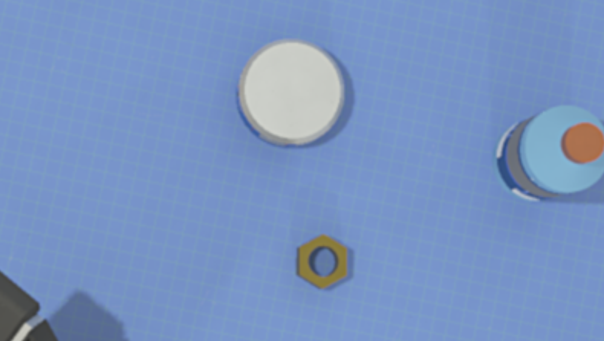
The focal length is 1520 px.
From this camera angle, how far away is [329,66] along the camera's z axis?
4.002 ft

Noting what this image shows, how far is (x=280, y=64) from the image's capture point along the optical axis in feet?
3.984

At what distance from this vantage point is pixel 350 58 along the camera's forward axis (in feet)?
4.131

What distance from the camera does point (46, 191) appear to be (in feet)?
3.978

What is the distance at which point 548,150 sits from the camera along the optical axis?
1160mm

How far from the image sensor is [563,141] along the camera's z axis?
1.142 m

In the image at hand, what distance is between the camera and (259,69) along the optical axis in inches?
47.70
